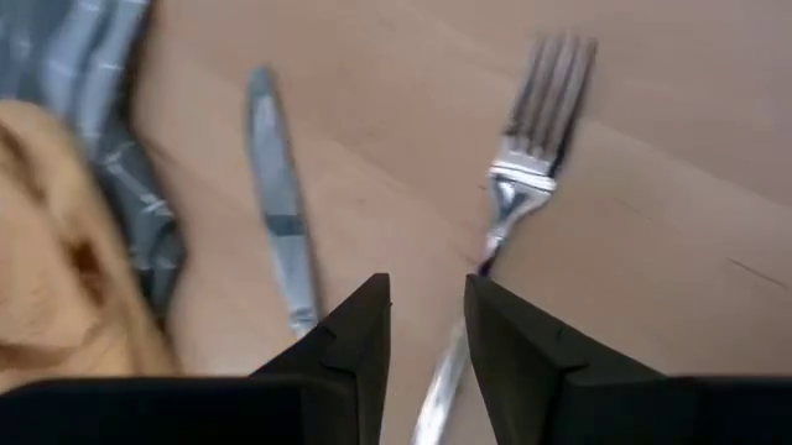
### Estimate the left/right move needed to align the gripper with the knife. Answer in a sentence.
The lateral shift required before the jaws line up with the knife is 0.06 meters left.

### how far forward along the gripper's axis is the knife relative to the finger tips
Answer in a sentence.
Moving straight along its axis, the tool tip reaches the level of the knife after 0.06 meters.

